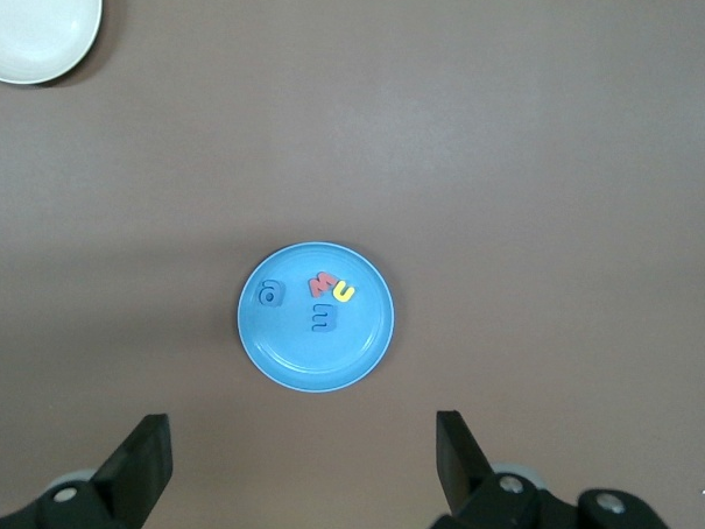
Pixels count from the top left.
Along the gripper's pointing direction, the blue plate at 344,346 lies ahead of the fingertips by 42.0 cm.
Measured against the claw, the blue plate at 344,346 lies right.
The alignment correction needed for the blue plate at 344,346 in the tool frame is 2.8 cm right and 11.0 cm down.
